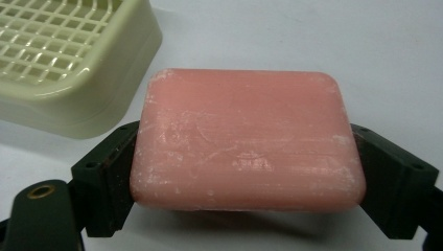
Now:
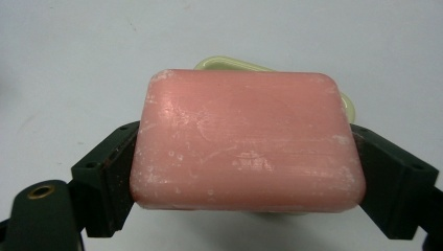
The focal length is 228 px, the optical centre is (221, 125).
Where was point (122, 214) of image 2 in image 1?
on the gripper
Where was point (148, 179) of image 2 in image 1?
moved
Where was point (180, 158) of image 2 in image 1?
moved
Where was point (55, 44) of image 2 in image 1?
out of view
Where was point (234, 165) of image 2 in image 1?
moved
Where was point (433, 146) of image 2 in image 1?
[263, 36]
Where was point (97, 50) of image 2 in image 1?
out of view
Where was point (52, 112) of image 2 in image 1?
out of view
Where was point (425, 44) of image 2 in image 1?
out of view
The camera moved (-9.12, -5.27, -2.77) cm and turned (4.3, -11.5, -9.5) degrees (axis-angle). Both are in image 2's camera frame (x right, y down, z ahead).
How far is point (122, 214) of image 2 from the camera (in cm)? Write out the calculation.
Match in image 1: it moves with the camera, so can't triangulate
Depth by eye ≈ 7.2 cm
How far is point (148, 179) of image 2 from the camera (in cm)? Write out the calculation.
Match in image 1: it moved, so can't triangulate
Depth by eye ≈ 6.8 cm
